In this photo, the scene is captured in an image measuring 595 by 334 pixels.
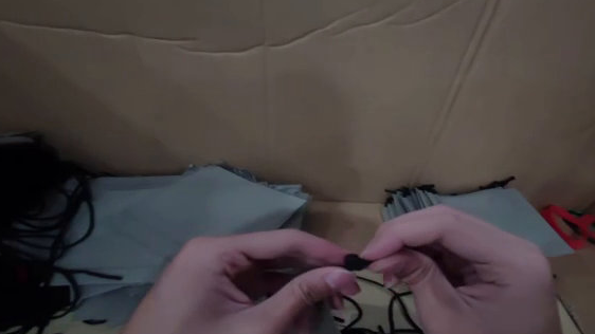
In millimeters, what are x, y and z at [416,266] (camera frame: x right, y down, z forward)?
(61, 68, 160)

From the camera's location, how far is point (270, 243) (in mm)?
172

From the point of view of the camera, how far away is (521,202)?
49.9cm

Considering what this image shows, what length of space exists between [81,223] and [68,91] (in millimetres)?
219

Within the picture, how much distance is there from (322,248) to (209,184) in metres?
0.358

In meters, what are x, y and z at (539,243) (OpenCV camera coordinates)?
(0.331, 0.139, 0.405)

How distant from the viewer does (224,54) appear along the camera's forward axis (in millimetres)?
431

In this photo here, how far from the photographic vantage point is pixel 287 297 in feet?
0.534

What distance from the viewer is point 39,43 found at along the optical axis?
439mm

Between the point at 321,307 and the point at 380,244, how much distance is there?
0.231ft

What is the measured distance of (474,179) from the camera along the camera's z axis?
55.6 centimetres

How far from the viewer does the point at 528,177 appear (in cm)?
54.2

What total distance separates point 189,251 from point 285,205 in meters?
0.309

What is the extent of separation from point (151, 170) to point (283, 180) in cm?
20.8

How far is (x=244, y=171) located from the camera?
1.848 feet

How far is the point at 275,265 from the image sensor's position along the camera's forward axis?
20.1 centimetres

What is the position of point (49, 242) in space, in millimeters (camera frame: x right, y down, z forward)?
(-286, 120, 434)

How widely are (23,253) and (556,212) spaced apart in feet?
2.673
